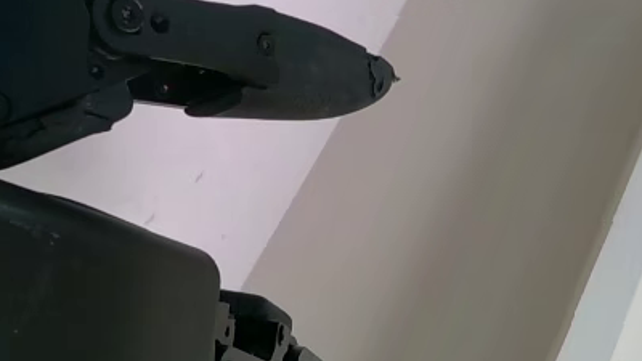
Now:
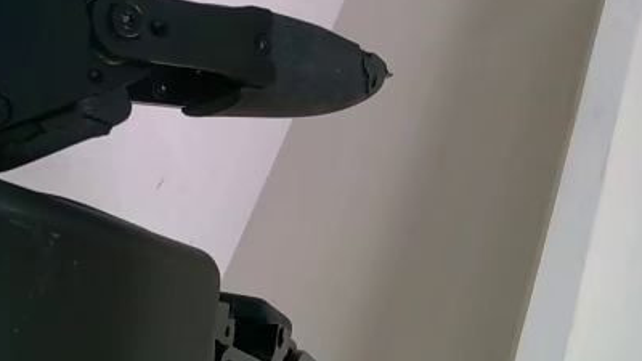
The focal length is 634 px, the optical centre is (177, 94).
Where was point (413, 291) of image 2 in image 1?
[443, 309]
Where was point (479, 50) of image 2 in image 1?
[543, 68]
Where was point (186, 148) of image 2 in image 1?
[228, 145]
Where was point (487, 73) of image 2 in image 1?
[549, 93]
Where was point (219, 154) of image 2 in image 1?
[260, 152]
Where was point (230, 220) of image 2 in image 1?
[264, 217]
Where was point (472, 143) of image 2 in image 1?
[524, 165]
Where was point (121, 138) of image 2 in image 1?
[164, 133]
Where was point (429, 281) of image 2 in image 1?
[461, 301]
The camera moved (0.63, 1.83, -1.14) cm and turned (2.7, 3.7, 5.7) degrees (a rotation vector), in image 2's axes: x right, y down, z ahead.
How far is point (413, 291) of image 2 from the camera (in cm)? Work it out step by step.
Match in image 1: (443, 309)
Lens distortion: small
Corrected for the turn = (443, 309) rotated by (-2.7, -3.7, -5.7) degrees = (421, 311)
Disparity in y = 311 - 291 = 20 px
Pixels from centre = 311 - 94 = 217 px
Depth = (focal length * move down - pixels from centre * move ahead) / disparity = (634 * 1.83 - 217 * (-1.14)) / 20 = (1160.22 - (-247.38)) / 20 = 1407.6 / 20 = 70.4 cm
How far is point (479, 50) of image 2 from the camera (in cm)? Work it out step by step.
Match in image 1: (543, 68)
Lens distortion: small
Corrected for the turn = (543, 68) rotated by (-2.7, -3.7, -5.7) degrees = (487, 65)
Disparity in y = 65 - 50 = 15 px
Pixels from centre = 65 - 94 = -29 px
Depth = (focal length * move down - pixels from centre * move ahead) / disparity = (634 * 1.83 - (-29) * (-1.14)) / 15 = (1160.22 - 33.06) / 15 = 1127.16 / 15 = 75.1 cm
